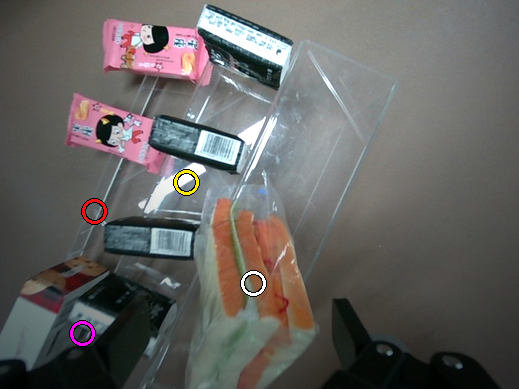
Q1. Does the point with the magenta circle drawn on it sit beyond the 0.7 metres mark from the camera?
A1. nope

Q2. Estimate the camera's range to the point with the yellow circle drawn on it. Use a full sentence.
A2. The scene depth at the point with the yellow circle drawn on it is 0.388 metres.

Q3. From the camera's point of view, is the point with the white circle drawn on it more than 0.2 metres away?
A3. nope

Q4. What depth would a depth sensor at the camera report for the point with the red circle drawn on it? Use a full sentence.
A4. The point with the red circle drawn on it appears at a camera distance of 0.396 metres.

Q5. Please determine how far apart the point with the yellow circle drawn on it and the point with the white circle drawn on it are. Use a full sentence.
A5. Measured in 3D, the distance from the point with the yellow circle drawn on it to the point with the white circle drawn on it is 0.265 metres.

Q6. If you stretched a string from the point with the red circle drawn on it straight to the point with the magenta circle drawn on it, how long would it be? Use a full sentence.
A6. A string stretched from the point with the red circle drawn on it to the point with the magenta circle drawn on it would measure 0.145 metres.

